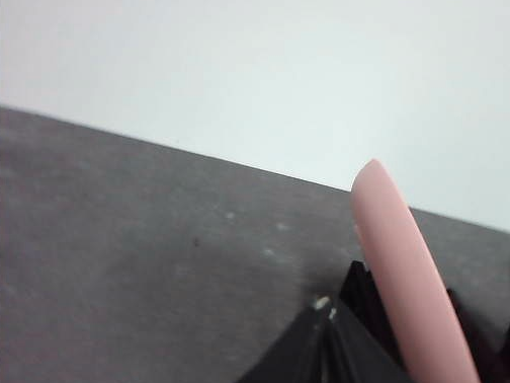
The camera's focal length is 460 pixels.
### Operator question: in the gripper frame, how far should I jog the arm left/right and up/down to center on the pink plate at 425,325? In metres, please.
Right: 0.048 metres / down: 0.063 metres.

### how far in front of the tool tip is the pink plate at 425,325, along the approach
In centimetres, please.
8.3 centimetres.

